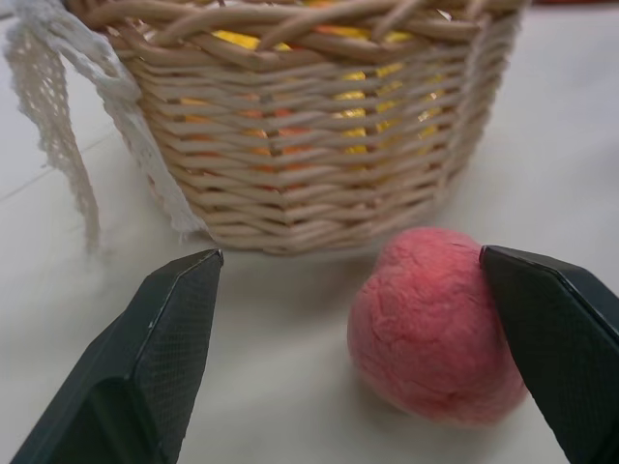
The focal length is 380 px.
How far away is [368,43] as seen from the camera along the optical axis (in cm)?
11.4

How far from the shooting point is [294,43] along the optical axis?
114 mm

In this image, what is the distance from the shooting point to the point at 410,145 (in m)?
0.149

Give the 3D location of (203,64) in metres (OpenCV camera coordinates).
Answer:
(-0.034, -0.054, 0.121)

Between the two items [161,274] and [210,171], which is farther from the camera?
[210,171]

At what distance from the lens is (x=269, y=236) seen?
17.4 centimetres

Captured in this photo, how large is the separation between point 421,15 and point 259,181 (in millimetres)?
80

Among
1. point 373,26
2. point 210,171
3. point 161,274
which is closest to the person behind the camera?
point 161,274

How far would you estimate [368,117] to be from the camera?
0.134 metres

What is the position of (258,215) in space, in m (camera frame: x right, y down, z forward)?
(-0.022, -0.008, 0.167)

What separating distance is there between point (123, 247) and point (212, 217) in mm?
57

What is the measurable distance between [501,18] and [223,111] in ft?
0.324

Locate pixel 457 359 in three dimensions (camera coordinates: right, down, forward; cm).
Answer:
(3.6, 3.0, 9.2)

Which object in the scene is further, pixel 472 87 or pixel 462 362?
pixel 472 87

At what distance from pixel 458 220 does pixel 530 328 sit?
11.9cm

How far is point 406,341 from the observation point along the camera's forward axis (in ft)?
0.317

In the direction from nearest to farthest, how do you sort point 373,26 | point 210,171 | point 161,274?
1. point 161,274
2. point 373,26
3. point 210,171

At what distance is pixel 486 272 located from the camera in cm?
9.0

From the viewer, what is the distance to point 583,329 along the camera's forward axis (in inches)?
2.50

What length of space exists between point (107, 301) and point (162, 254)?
0.032 meters

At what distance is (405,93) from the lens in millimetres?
131

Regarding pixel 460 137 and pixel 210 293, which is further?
pixel 460 137
